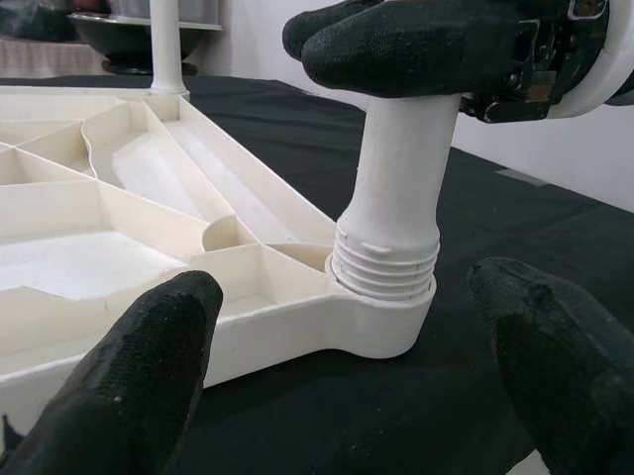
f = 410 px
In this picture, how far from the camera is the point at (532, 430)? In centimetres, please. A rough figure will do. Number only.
7

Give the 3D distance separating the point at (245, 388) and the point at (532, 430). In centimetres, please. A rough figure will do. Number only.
15

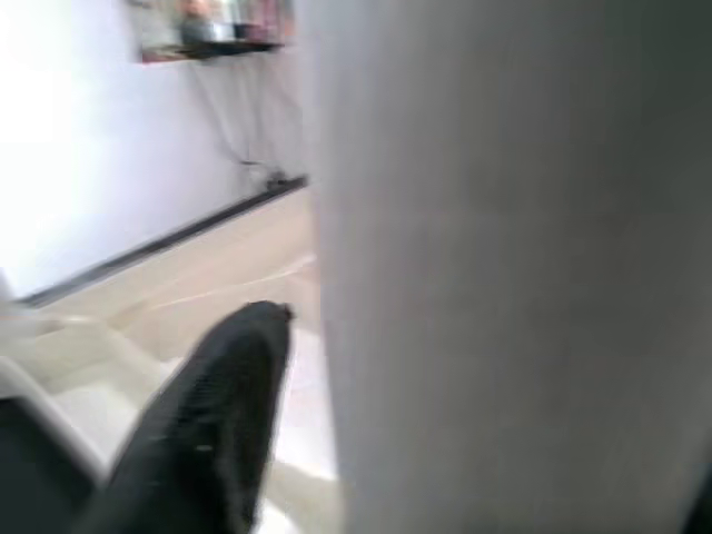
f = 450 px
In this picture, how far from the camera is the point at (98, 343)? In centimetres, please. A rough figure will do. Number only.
31

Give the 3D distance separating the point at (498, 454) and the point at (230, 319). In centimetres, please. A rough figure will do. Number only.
5

